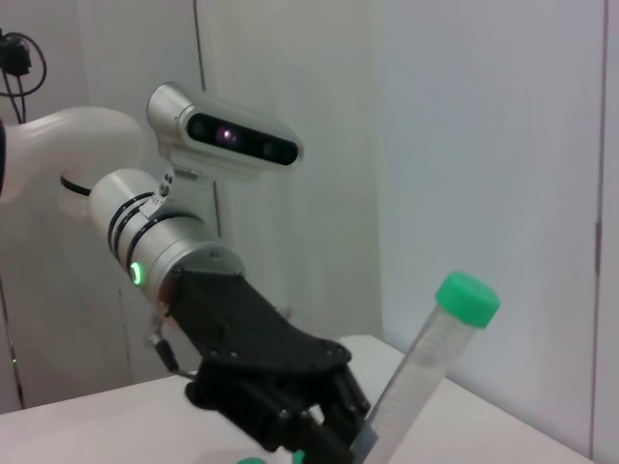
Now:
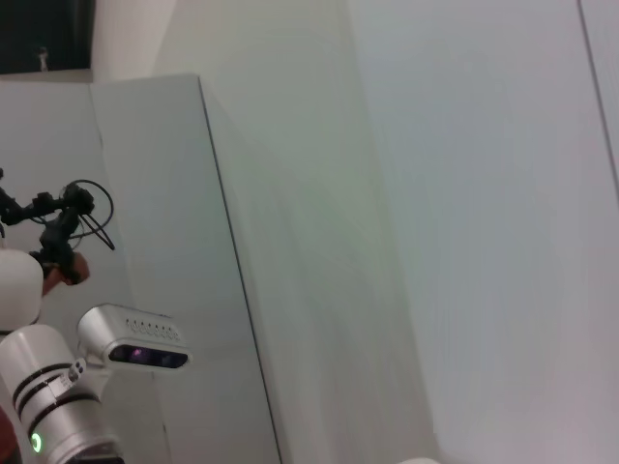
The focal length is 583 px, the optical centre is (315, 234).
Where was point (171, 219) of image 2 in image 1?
[142, 80]
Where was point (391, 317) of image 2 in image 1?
[356, 206]
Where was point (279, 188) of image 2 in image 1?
[259, 61]
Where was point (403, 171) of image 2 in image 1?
[393, 56]
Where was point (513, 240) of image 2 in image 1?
[490, 139]
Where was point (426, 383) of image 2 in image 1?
[380, 269]
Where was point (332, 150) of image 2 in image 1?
[321, 26]
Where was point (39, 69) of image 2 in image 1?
out of view
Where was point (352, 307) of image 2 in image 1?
[319, 193]
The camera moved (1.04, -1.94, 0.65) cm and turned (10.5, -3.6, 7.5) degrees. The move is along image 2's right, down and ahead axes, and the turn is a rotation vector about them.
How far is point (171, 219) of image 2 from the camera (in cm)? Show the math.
Same point in image 1: (142, 80)
Lens distortion: small
With the camera's turn undone = (142, 80) rotated by (-10.5, 3.6, -7.5) degrees = (174, 212)
Shift in y = 212 - 219 = -7 px, too small to triangulate
Depth ~ 159.5 cm
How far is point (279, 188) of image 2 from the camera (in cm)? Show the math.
Same point in image 1: (259, 61)
Lens distortion: small
With the camera's turn undone = (259, 61) rotated by (-10.5, 3.6, -7.5) degrees = (283, 179)
Shift in y = 179 - 188 = -9 px, too small to triangulate
Depth ~ 133.8 cm
